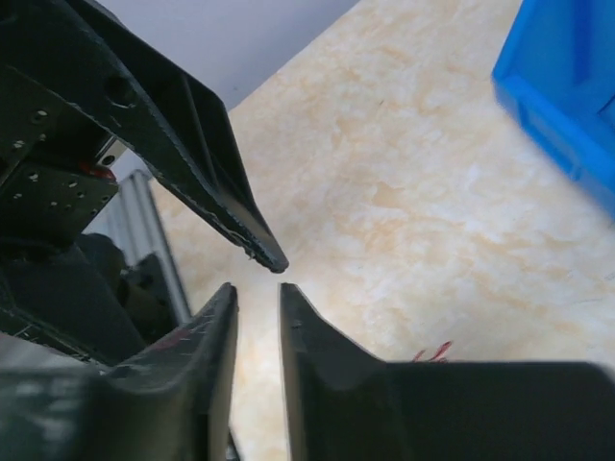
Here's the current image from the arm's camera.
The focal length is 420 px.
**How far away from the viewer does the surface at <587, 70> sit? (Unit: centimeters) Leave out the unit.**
36.9

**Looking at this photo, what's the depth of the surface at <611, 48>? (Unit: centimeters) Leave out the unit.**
35.8

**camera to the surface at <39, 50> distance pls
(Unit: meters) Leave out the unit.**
0.096

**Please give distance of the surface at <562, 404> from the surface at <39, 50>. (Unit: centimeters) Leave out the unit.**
12.1

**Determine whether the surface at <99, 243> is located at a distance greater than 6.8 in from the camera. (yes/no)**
yes

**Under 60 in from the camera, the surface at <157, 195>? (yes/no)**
yes

